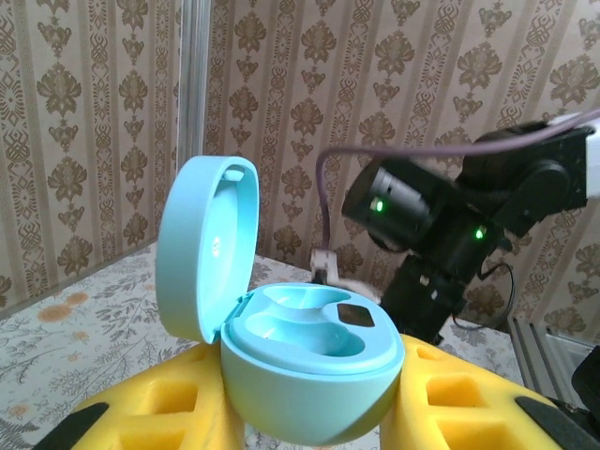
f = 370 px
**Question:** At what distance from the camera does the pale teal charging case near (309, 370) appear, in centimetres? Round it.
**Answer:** Depth: 6 centimetres.

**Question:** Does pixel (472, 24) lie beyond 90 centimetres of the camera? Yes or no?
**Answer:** no

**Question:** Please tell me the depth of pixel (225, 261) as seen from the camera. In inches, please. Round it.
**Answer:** That's 4 inches.

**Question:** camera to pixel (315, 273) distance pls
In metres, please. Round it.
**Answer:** Looks like 0.34 metres.

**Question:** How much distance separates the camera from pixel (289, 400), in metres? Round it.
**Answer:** Around 0.06 metres.

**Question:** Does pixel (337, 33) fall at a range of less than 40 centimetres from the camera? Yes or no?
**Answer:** no

